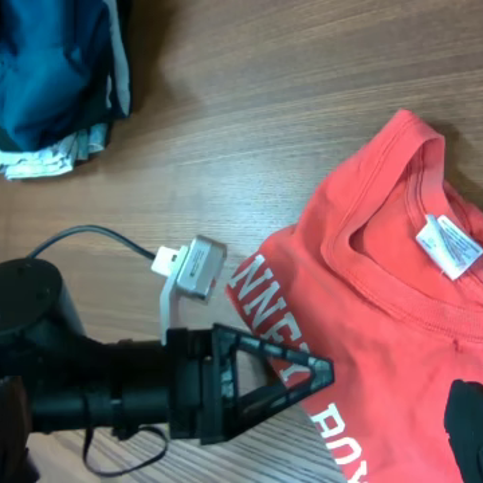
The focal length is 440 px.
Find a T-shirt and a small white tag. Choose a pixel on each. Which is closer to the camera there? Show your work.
T-shirt: pixel (341, 293), depth: about 30.8 cm
Small white tag: pixel (452, 248), depth: about 26.8 cm
Depths: 26.8 < 30.8
Closer to the camera: small white tag
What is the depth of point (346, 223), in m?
0.314
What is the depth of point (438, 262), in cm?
27.4
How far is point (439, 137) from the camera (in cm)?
28.0
